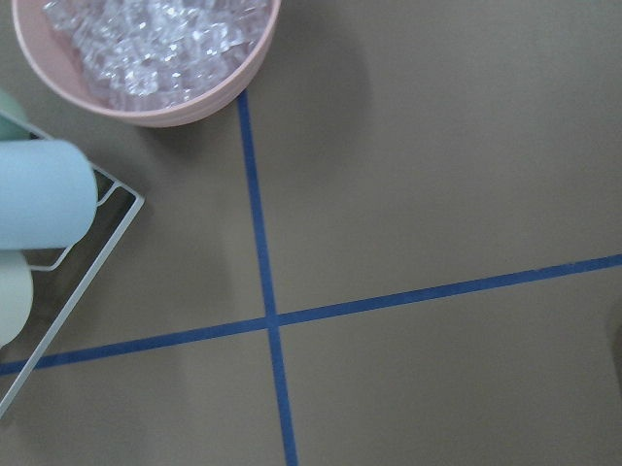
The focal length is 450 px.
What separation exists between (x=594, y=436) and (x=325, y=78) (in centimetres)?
39.0

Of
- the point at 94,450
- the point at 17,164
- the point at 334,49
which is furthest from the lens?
the point at 334,49

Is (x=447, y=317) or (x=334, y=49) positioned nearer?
(x=447, y=317)

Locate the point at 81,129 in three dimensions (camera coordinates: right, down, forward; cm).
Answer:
(-21.3, -9.8, 41.7)

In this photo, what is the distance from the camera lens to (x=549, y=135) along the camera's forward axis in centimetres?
41.1

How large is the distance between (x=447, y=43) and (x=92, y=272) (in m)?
0.384

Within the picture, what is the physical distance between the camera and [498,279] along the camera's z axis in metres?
0.395

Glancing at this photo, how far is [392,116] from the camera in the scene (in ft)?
1.363

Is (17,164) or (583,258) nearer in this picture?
(17,164)

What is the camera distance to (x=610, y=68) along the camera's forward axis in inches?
16.49

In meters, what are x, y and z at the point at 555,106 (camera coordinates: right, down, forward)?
(0.224, -0.119, 0.415)

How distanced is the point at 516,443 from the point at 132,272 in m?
0.359

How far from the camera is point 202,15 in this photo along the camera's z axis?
0.357 meters

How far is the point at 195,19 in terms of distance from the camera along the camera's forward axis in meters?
0.357

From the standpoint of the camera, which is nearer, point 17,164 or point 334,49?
point 17,164

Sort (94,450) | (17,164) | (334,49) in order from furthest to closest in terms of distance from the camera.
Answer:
(334,49) > (94,450) > (17,164)

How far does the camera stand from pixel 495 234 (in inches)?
15.75

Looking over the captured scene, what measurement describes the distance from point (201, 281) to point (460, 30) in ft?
1.095

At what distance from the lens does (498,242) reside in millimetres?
399

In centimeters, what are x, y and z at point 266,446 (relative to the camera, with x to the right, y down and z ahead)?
(-3.7, 17.7, 37.9)

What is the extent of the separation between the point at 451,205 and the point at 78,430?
37.7cm

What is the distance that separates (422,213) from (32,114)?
370mm

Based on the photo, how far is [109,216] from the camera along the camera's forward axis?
1.322 feet
